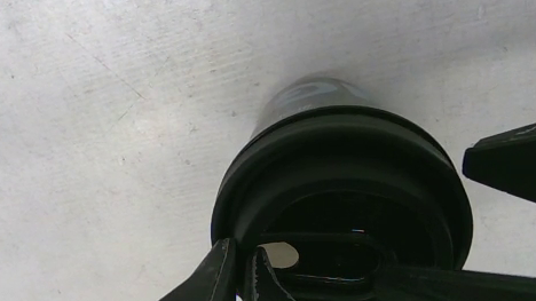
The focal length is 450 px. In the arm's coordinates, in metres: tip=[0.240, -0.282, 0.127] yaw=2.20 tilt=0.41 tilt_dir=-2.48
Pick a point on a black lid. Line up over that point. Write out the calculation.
Black lid: at (341, 188)
Spot straight below the gripper: (253, 139)
Gap right in the picture: about 0.029 m
Gap up in the picture: about 0.028 m (as if seen from straight overhead; perspective puts the point's pixel below the landing spot)
Picture right, in the arm's axes = (cos(yaw), sin(yaw)) = (cos(2.20), sin(2.20)) = (-0.589, 0.808)
Picture up, in the arm's axes = (-sin(yaw), cos(yaw)) = (-0.808, -0.589)
Move = gap right * picture right + gap up * picture up = 0.029 * (-0.589, 0.808) + 0.028 * (-0.808, -0.589) = (-0.040, 0.007) m
Target = tip + move = (0.240, -0.282) + (-0.040, 0.007) = (0.200, -0.275) m
Distance to move = sqrt((-0.040)^2 + 0.007^2) = 0.041 m
Lined up to begin with (within 0.02 m)? 0.041 >= 0.02, so no
